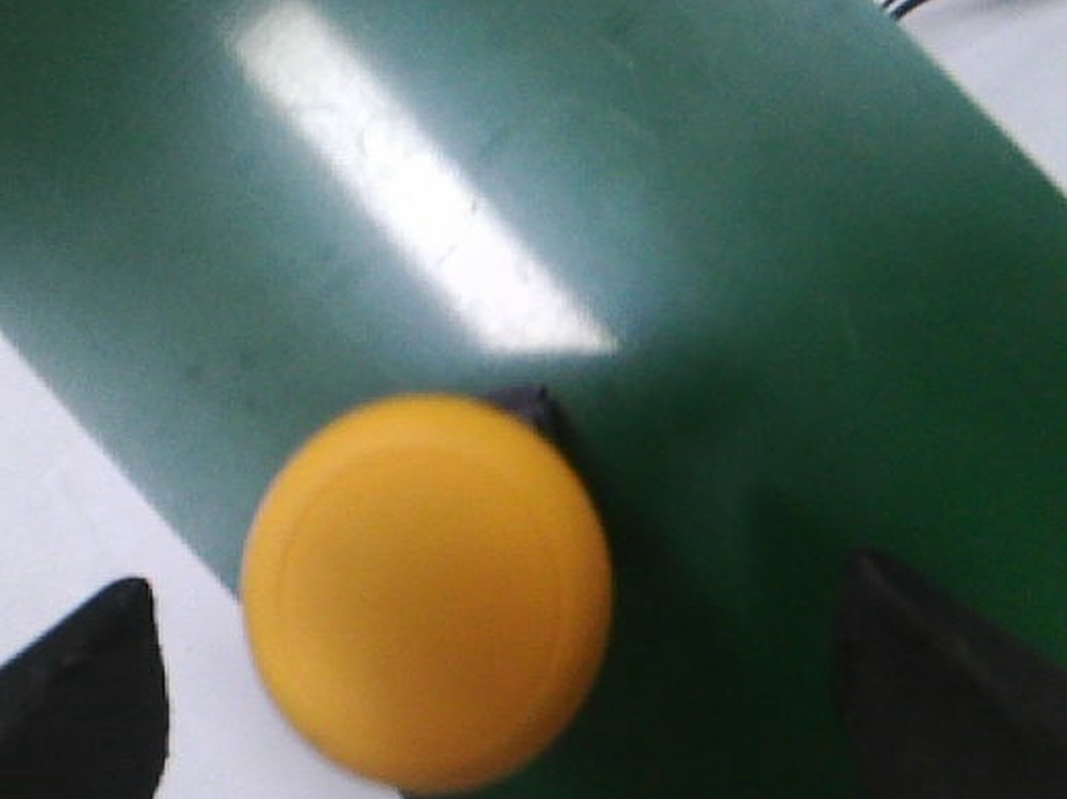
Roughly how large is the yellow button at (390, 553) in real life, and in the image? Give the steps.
Real size ≈ 4.0 cm
Edges: (294, 457), (564, 726)
Size in pixels = √((564 − 294)² + (726 − 457)²) = 381 px
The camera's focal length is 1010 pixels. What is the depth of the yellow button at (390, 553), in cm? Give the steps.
Distance = focal length × real size / size in pixels = 1010 × 4.0 / 381 = 10.6 cm
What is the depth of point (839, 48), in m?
0.163
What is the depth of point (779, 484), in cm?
16.3
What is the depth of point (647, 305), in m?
0.166
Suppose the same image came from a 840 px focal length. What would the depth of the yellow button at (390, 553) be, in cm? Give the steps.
Distance = focal length × real size / size in pixels = 840 × 4.0 / 381 = 8.8 cm
